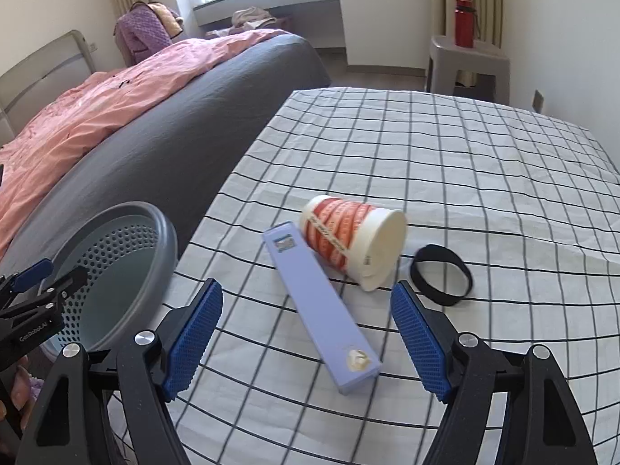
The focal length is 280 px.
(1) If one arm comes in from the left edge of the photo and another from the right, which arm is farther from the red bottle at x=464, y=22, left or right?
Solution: left
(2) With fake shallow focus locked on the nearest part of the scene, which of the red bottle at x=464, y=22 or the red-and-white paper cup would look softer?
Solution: the red bottle
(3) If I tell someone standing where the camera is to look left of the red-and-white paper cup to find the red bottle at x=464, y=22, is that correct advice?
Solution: no
